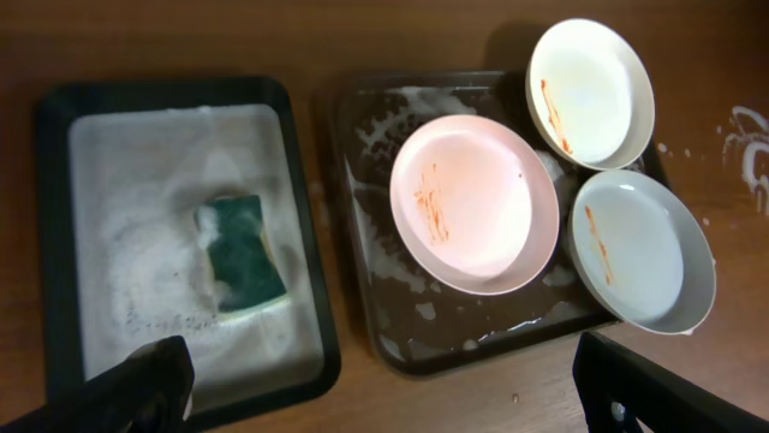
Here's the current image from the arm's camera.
fingers to the green sponge at pixel <228, 218> how far
Use inches.
=> 9.7 inches.
